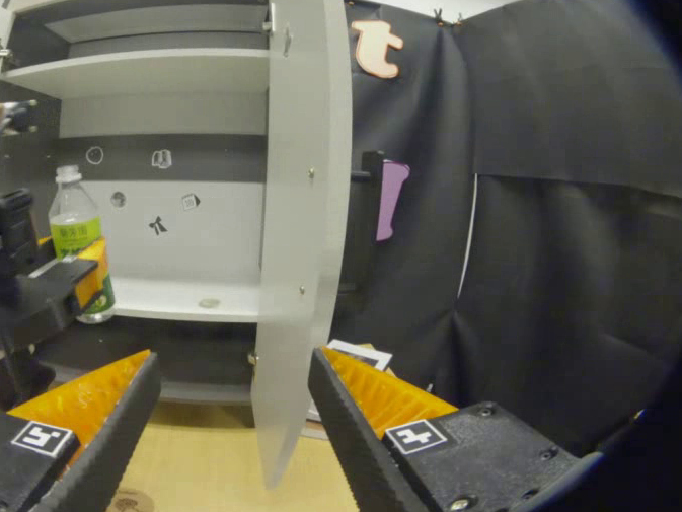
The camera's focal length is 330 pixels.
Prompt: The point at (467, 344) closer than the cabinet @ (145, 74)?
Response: No

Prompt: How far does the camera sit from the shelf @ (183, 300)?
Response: From the viewpoint of this photo, the shelf @ (183, 300) is 43.8 cm away.

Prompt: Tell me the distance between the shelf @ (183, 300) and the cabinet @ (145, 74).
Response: The actual distance between the shelf @ (183, 300) and the cabinet @ (145, 74) is close to 41.7 cm.

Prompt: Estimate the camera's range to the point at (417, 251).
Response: The camera sees the point at (417, 251) at a depth of 103.7 cm.

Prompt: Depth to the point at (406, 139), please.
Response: The depth of the point at (406, 139) is 91.4 cm.

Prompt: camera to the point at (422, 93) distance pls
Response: The estimated depth of the point at (422, 93) from the camera is 88.8 cm.

